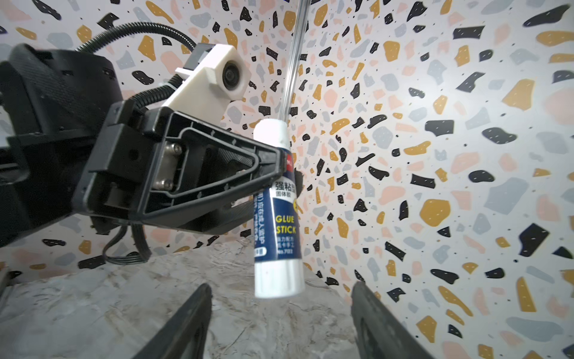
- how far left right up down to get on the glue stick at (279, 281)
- left: 0mm, then up: 7mm
